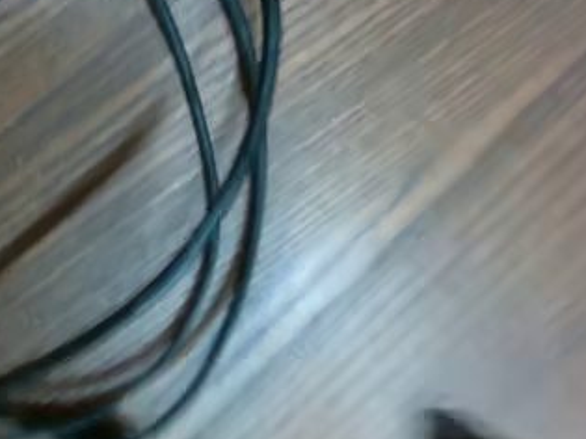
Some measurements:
Input: Which is closer to the camera if you compare the spot at pixel (253, 300) and the spot at pixel (493, 384)?
Output: the spot at pixel (253, 300)
Input: Which one is more in the foreground, the spot at pixel (564, 294) or the spot at pixel (239, 278)?
Output: the spot at pixel (239, 278)
Input: What's the distance between the spot at pixel (253, 300) and the spot at pixel (493, 384)?
Output: about 11.2 cm
Input: What's the camera's distance to the spot at pixel (562, 391)?
Output: about 27.0 cm
